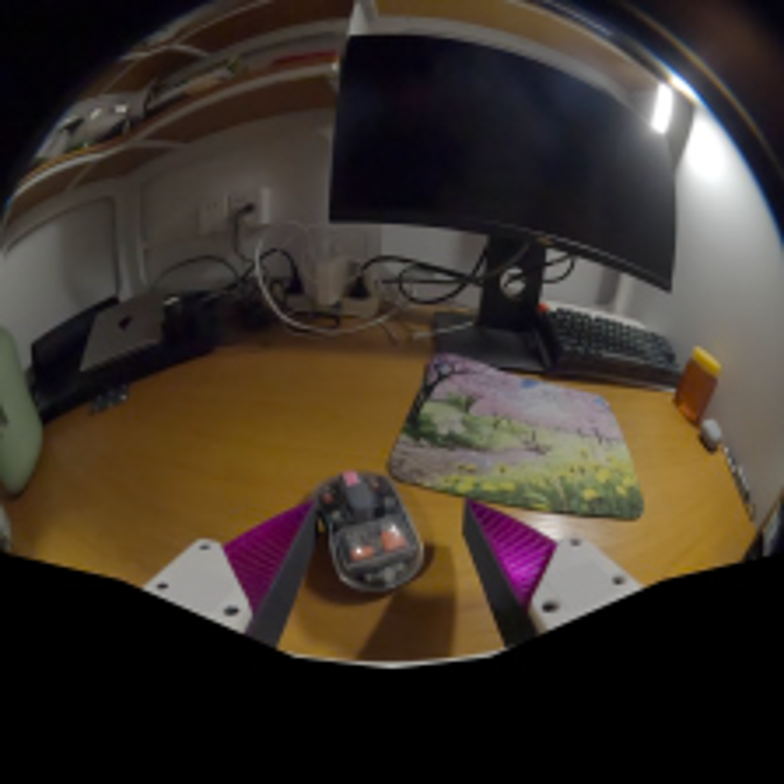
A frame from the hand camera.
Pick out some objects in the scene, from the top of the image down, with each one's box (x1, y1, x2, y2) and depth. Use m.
- white wall socket: [228, 186, 273, 228], 0.498 m
- white wall socket: [200, 196, 228, 234], 0.503 m
- black keyboard: [542, 308, 682, 388], 0.390 m
- floral mouse pad: [388, 354, 644, 518], 0.300 m
- small white object: [528, 536, 640, 634], 0.070 m
- small white object: [144, 539, 252, 634], 0.071 m

